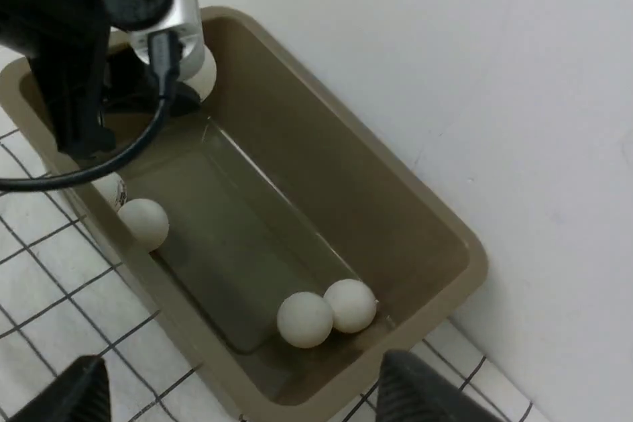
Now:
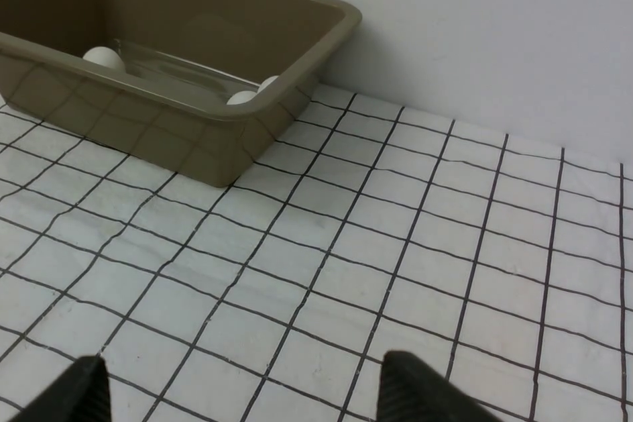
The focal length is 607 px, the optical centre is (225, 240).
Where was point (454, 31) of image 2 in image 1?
[584, 335]
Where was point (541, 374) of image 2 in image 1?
out of view
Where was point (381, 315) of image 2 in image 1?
out of view
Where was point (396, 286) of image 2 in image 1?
out of view
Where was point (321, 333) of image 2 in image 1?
out of view
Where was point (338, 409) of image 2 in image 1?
out of view
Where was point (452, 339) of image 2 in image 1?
out of view
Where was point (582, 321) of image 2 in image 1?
out of view
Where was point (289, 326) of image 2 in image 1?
out of view
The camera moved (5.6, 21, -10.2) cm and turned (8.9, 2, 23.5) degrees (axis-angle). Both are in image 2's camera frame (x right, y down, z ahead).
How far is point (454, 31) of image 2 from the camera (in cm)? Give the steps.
Match in image 1: (584, 335)
Lens distortion: small
Corrected for the turn = (584, 335) rotated by (-8.9, -2, -23.5) degrees = (589, 280)
Disparity in y = 280 - 31 = 249 px
Pixels from centre = 280 - 240 = 40 px
Depth = (focal length * move down - pixels from centre * move ahead) / disparity = (607 * 21 - 40 * (-10.2)) / 249 = (12747 - (-408)) / 249 = 13155 / 249 = 52.8 cm
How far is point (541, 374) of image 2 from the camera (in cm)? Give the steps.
Match in image 1: out of view, so can't triangulate
Depth by eye ~ 36.2 cm
